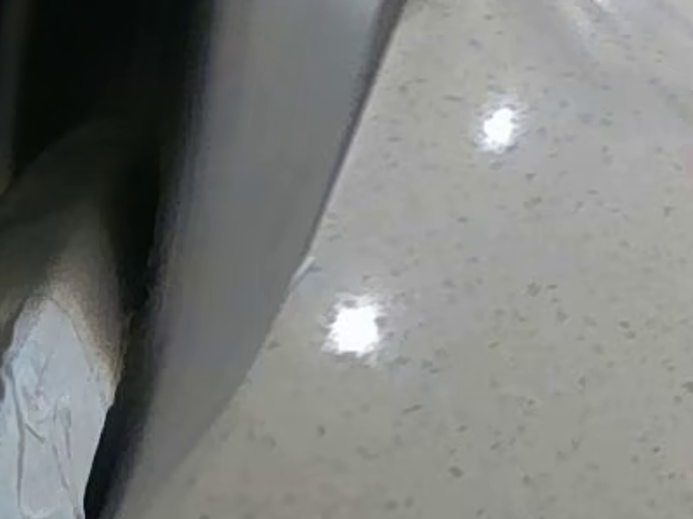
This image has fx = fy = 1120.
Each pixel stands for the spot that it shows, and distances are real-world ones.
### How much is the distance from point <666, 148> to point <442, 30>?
It comes to 97 millimeters.

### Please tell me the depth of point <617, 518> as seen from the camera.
Approximately 319 millimeters.

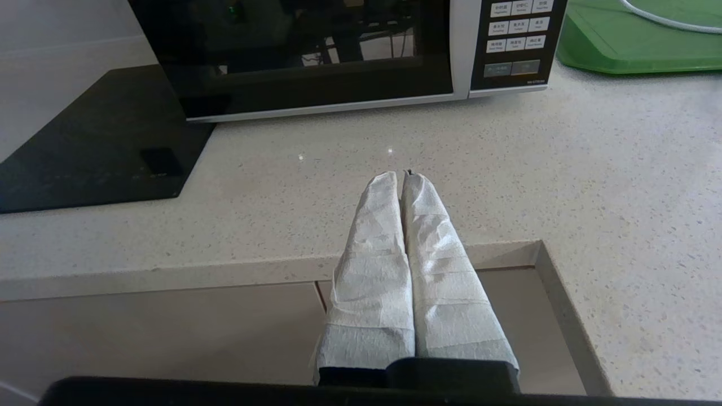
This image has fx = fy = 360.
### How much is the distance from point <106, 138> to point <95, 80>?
It comes to 254 millimeters.

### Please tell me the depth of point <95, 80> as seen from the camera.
Approximately 682 millimeters.

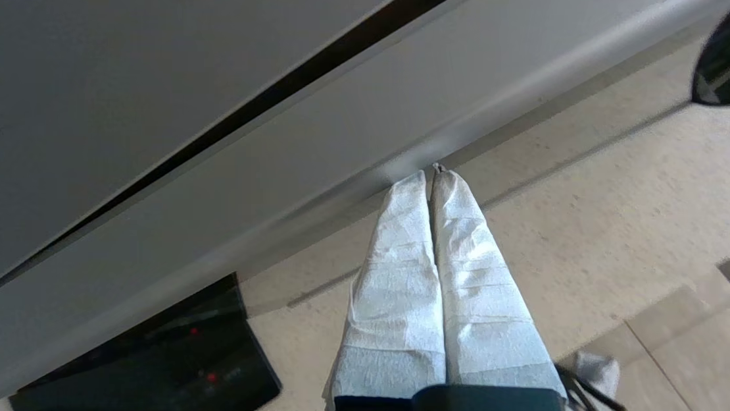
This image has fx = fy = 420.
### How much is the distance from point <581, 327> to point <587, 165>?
It comes to 124 millimeters.

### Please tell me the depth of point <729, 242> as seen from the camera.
Approximately 310 millimeters.

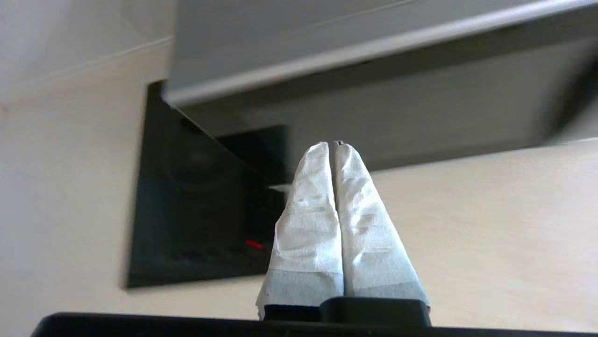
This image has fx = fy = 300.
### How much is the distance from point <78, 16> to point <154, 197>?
It comes to 407 millimeters.

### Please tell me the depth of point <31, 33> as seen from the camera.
Approximately 620 millimeters.

